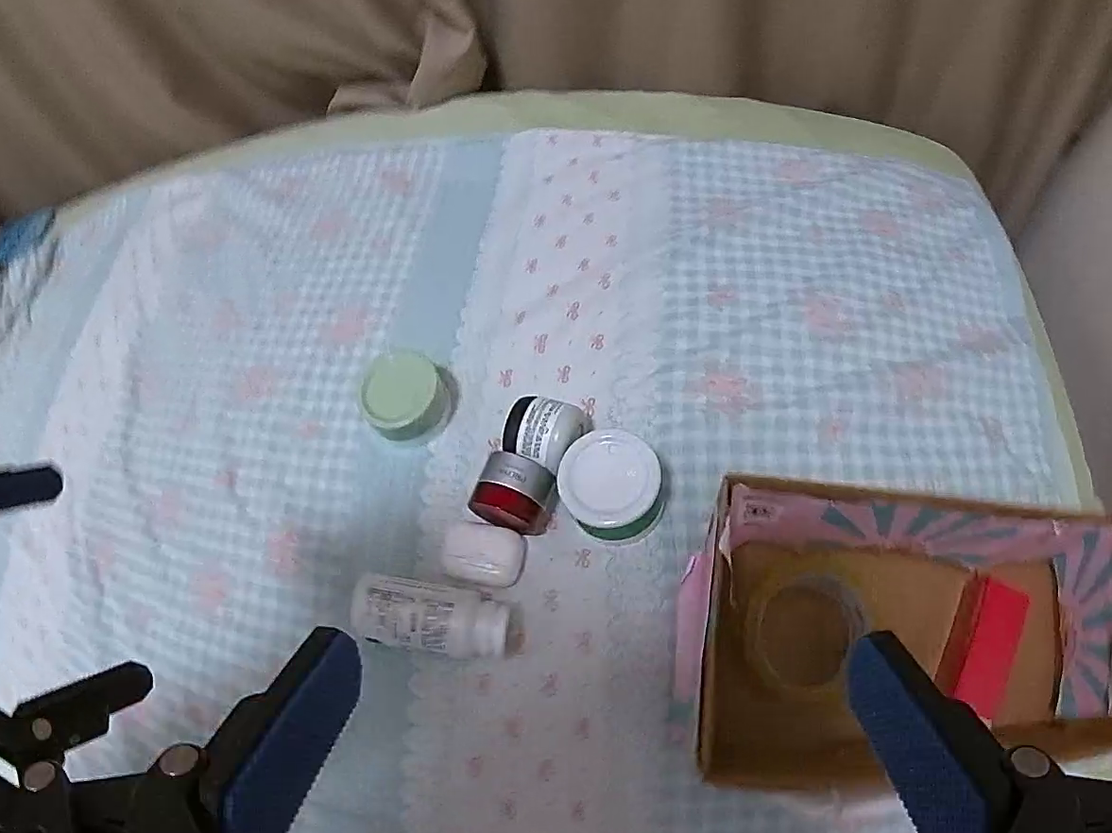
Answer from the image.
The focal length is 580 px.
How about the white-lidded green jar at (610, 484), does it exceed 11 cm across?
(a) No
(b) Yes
(a)
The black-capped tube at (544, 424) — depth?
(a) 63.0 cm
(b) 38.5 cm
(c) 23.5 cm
(b)
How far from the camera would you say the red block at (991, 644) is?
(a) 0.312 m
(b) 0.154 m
(a)
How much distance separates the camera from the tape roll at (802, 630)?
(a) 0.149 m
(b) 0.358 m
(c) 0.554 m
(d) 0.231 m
(b)
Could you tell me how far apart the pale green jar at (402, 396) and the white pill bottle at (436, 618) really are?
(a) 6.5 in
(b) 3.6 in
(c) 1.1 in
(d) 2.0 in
(a)
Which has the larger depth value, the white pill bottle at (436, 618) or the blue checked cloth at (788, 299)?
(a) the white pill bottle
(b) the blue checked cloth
(b)
